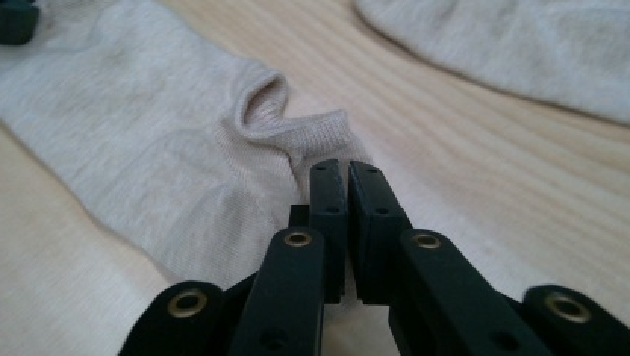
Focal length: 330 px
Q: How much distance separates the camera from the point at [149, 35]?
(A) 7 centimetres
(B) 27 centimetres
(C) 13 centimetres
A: (C) 13 centimetres
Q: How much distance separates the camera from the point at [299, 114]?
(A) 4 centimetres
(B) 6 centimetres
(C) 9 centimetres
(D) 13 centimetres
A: (D) 13 centimetres
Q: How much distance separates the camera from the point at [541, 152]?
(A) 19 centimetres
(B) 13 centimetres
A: (B) 13 centimetres
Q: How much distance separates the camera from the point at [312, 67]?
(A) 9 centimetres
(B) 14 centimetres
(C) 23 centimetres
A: (B) 14 centimetres
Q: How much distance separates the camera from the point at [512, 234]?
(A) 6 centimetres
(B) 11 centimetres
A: (B) 11 centimetres
